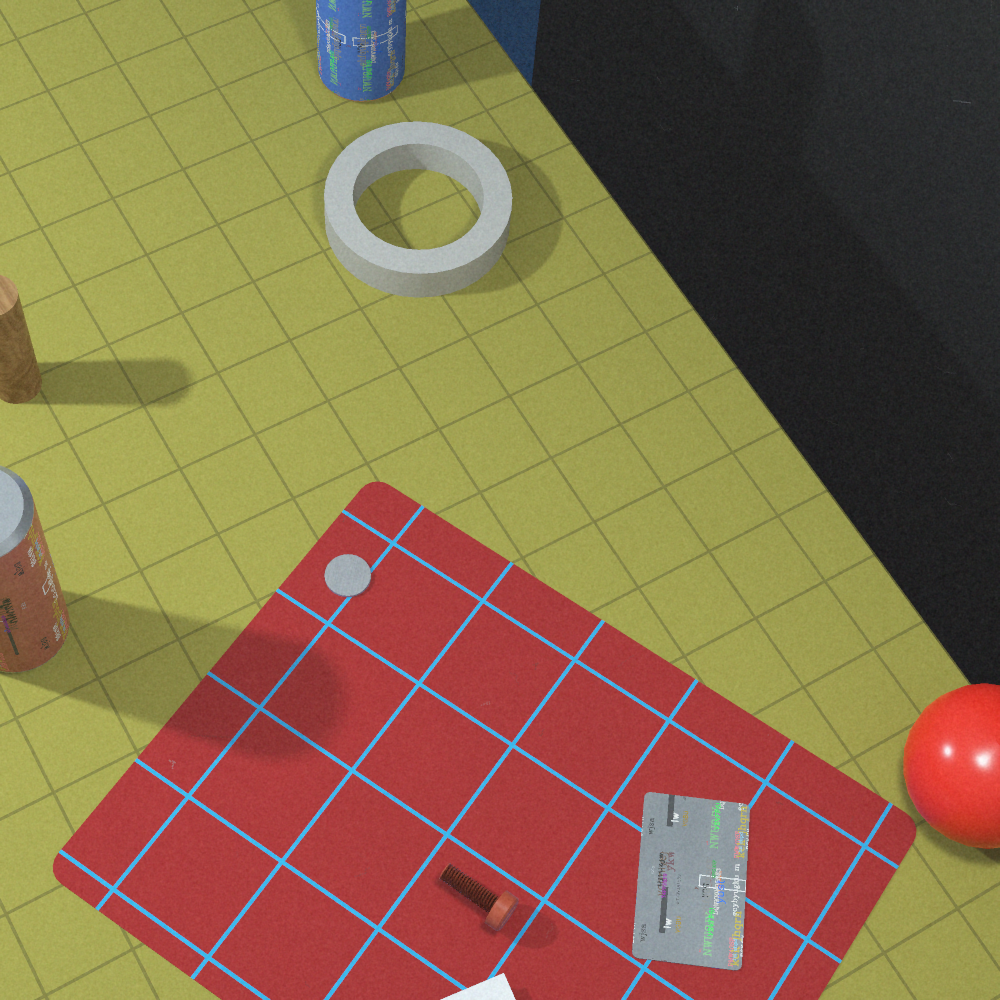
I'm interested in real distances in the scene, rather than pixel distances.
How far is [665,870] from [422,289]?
0.363 m

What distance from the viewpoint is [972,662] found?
152.7cm

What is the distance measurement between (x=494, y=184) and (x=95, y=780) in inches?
16.29

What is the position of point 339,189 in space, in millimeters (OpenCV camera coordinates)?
(-93, -180, 1155)

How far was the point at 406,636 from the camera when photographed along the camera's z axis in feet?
3.443

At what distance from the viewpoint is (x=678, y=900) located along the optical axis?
0.989 m

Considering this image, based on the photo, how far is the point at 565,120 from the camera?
69.51 inches

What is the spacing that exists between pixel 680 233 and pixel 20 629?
0.828 meters

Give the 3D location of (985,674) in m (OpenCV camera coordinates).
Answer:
(0.369, 0.133, 1.517)

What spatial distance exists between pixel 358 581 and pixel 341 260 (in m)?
0.207

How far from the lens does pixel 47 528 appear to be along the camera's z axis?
106.8cm

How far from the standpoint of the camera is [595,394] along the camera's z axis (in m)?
1.127

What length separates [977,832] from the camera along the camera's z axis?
0.968 metres

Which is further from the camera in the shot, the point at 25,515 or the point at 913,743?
the point at 913,743

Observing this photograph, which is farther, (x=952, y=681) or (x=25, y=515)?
(x=952, y=681)

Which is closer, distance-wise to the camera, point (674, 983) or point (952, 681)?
point (674, 983)

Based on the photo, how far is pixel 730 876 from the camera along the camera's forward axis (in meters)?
0.997
